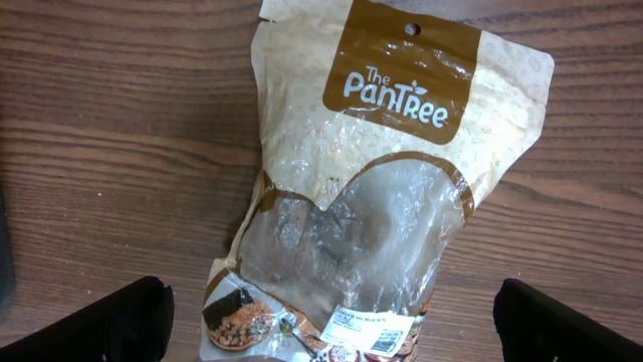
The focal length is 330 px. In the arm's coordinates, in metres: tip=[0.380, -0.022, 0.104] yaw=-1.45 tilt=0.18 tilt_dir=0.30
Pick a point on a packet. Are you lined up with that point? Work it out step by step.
Packet: pixel (403, 96)
Spot straight below the gripper: (327, 206)
Error right in the image ≈ 0.037 m
Error up in the image ≈ 0.056 m
Image right, in the arm's axes = (cos(yaw), sin(yaw)) = (cos(-1.45), sin(-1.45)) = (0.121, -0.993)
Image up, in the arm's axes = (-sin(yaw), cos(yaw)) = (0.993, 0.121)
Move = error right * image right + error up * image up = 0.037 * (0.121, -0.993) + 0.056 * (0.993, 0.121) = (0.060, -0.030) m
Goal = tip + move = (0.380, -0.022) + (0.060, -0.030) = (0.440, -0.052) m
Distance to move = sqrt(0.060^2 + (-0.030)^2) = 0.067 m
Lined up (within 0.02 m)? 0.067 >= 0.02, so no
